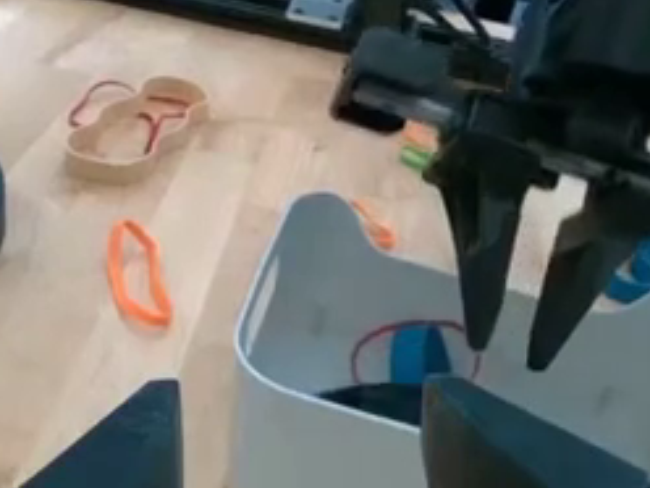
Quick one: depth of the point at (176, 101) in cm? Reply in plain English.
I'd estimate 60.9 cm.
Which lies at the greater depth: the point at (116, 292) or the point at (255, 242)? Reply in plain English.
The point at (255, 242) is further.
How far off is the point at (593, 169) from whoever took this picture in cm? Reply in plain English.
Depth: 33.7 cm.
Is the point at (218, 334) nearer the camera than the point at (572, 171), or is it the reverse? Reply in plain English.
Pretty sure it's the point at (572, 171).
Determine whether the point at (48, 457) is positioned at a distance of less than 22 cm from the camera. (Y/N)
N.
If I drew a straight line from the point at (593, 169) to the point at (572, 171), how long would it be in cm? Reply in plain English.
Around 1.1 cm.
